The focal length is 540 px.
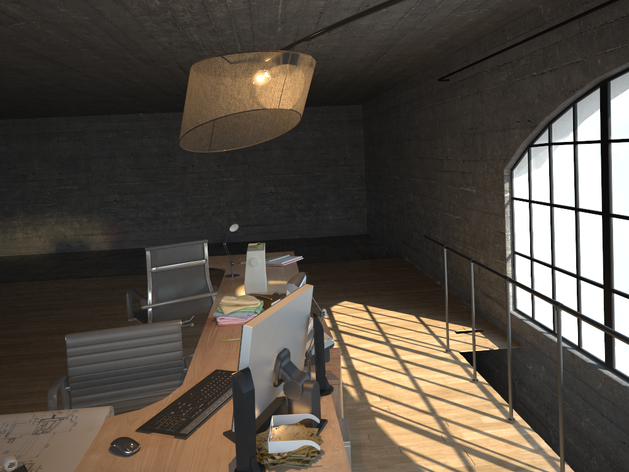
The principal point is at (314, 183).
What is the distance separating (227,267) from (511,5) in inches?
110

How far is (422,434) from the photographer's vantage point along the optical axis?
300 centimetres

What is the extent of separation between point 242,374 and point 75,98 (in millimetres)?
7116

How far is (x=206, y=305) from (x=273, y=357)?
230 centimetres

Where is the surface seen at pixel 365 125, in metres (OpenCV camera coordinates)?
(0.99, -1.12, 10.57)

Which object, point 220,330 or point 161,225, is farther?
point 161,225

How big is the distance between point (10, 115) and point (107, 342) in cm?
859

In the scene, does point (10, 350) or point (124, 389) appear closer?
point (124, 389)

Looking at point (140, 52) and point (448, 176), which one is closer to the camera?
point (140, 52)

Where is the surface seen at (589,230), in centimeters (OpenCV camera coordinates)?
(933, 161, 1840)

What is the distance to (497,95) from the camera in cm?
446

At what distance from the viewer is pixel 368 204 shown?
10618mm

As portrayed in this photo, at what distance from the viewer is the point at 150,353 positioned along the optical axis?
2.41 meters

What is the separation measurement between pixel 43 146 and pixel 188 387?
968 cm

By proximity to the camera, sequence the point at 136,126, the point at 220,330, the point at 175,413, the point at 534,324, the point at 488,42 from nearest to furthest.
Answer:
the point at 175,413
the point at 220,330
the point at 534,324
the point at 488,42
the point at 136,126

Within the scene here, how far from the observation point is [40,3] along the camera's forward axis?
3.12 metres

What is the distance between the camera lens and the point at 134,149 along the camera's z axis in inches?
413

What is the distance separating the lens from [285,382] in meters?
1.66

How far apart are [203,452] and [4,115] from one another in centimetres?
969

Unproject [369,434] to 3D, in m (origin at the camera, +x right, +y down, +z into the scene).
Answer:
(0.31, 1.41, 3.04)

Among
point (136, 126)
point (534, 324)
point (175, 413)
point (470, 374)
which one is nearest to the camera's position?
point (175, 413)

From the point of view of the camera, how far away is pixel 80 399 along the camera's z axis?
236 cm

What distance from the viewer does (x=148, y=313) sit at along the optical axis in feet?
11.8
